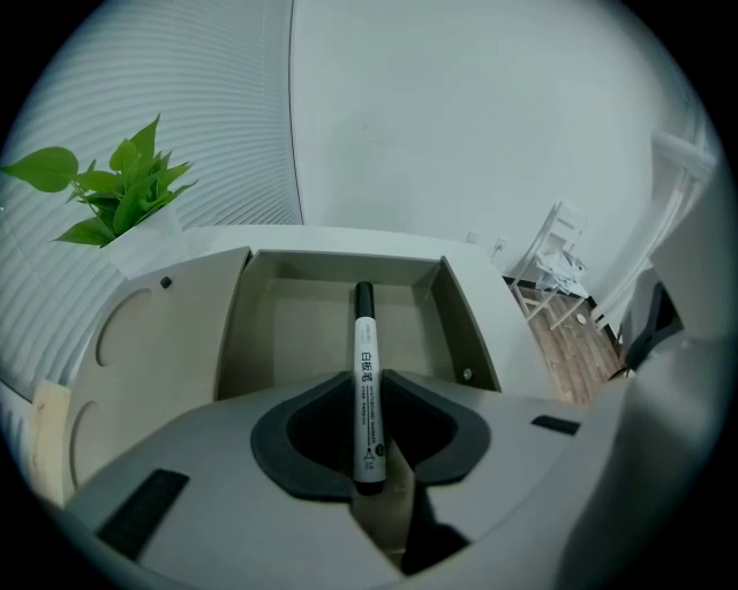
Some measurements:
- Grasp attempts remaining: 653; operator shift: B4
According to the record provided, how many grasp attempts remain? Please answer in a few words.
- 653 grasp attempts
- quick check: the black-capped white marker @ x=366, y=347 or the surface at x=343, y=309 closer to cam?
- The black-capped white marker @ x=366, y=347 is closer to the camera.
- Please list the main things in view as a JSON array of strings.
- ["whiteboard marker", "open box", "green plant", "white planter", "window blinds", "white chair", "white wall", "floor"]
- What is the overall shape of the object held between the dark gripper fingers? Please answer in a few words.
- A long, slender cylinder
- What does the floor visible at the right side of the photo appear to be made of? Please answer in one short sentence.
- The floor appears to be made of wood or a wood-look material.
